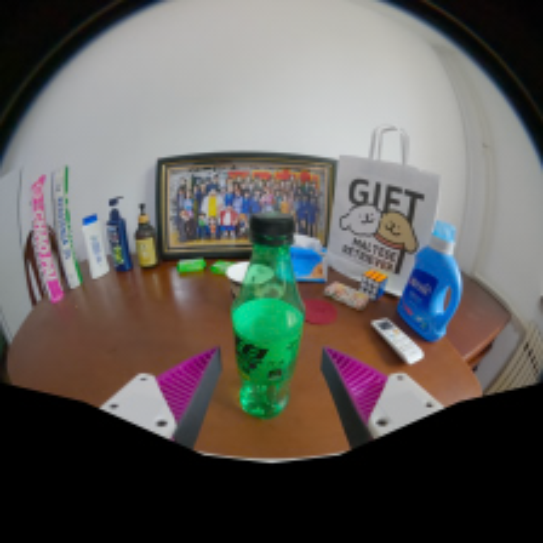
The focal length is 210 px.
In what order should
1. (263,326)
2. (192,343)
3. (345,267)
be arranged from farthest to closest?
(345,267) > (192,343) > (263,326)

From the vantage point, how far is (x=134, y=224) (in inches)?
26.56

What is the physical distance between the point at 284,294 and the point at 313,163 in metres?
0.63

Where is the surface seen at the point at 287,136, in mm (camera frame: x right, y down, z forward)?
(55, -478, 648)

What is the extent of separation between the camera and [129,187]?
24.23 inches

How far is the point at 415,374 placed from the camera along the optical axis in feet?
0.91

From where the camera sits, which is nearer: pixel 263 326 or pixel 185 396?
pixel 185 396

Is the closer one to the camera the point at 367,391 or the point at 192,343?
the point at 367,391

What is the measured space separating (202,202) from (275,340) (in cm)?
60.3

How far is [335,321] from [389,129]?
52.7 centimetres

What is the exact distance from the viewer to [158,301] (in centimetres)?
45.5

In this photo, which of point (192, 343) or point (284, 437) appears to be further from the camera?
point (192, 343)

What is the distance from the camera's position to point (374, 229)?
514 millimetres

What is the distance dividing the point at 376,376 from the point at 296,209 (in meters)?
0.65

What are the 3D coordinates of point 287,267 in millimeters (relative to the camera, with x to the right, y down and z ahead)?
(11, -2, 155)

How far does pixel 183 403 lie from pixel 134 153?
2.745ft

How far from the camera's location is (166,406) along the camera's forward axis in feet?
0.23

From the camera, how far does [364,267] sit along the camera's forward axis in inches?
22.28

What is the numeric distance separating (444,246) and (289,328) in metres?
0.36

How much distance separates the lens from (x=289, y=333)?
6.35 inches

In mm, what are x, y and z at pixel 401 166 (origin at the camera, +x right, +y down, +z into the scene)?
(317, -257, 400)

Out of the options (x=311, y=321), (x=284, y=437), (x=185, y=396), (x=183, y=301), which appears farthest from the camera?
(x=183, y=301)

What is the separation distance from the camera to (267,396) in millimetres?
196
